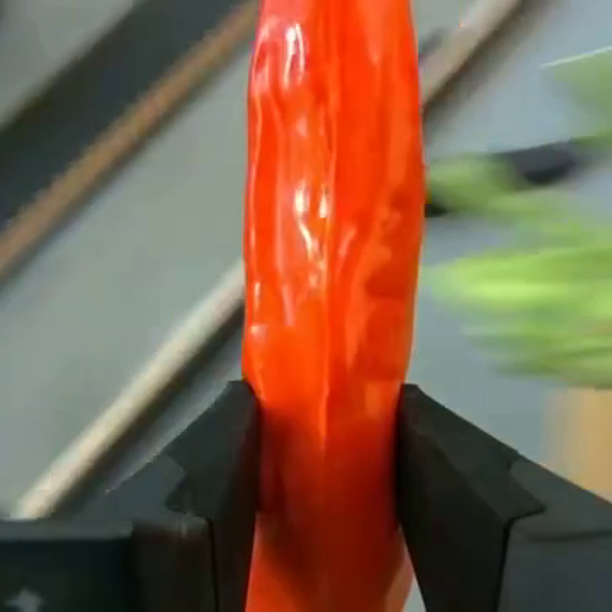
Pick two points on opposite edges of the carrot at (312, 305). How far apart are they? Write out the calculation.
True size ≈ 2.9 cm
Endpoints: (248, 304), (414, 307)
Size in the image = √((414 − 248)² + (307 − 304)²) = 166 px
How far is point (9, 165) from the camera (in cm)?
179.8
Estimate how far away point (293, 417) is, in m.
0.089
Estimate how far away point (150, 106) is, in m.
1.768
